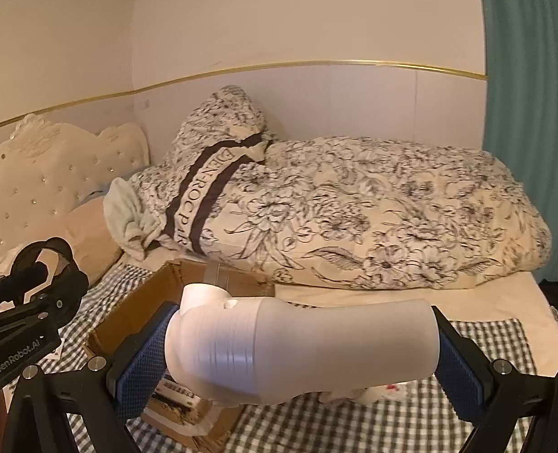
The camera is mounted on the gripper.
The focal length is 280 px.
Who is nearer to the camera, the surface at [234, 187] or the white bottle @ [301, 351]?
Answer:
It looks like the white bottle @ [301, 351] is nearer.
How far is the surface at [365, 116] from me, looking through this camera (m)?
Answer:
Its depth is about 1.145 meters.
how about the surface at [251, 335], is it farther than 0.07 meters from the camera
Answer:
Yes
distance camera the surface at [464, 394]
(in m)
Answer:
Close to 0.062 meters.
